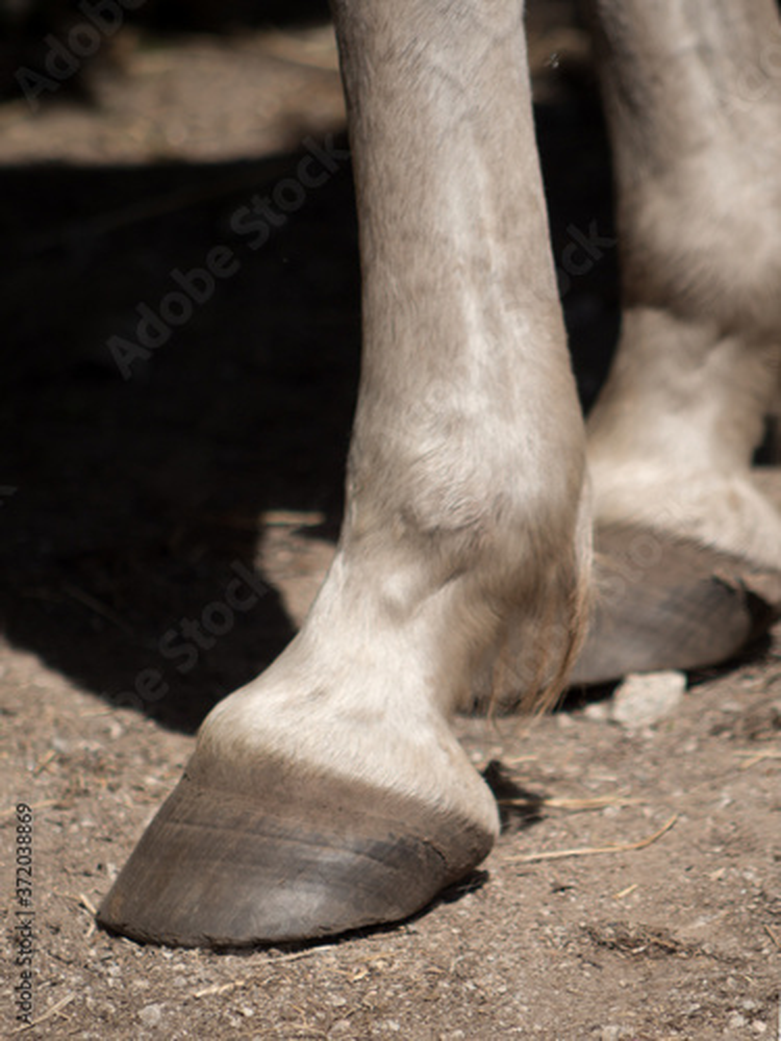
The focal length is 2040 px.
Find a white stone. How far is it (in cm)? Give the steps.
Position in the image: (646, 698)
Endpoints: (611, 715), (684, 679)
Apparent span = sqrt((684 - 611)**2 + (715 - 679)**2) = 81 px
True span ~ 3.0 cm
Distance from the camera = focal length * true span / apparent span = 2040 * 3.0 / 81 = 75.6 cm
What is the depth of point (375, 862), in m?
0.623
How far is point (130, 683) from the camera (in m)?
0.775
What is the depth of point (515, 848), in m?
0.678
